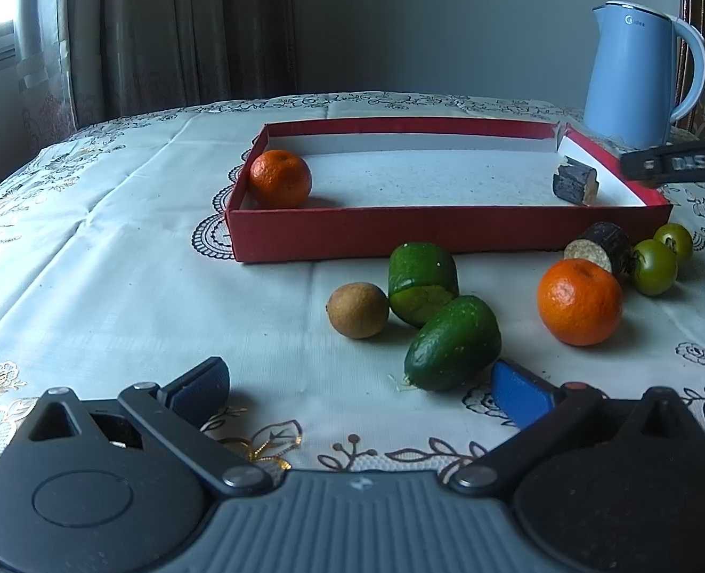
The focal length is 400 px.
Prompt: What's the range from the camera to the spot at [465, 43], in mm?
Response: Around 1032 millimeters

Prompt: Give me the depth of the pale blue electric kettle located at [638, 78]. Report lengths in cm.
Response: Around 41.4 centimeters

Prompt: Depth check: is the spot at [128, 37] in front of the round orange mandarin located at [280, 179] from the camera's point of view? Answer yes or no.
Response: No

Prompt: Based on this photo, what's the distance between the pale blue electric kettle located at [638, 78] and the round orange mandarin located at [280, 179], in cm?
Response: Around 54.9 centimeters

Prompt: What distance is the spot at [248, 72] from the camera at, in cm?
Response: Around 109.8 centimeters

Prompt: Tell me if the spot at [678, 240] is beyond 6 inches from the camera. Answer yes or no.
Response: Yes

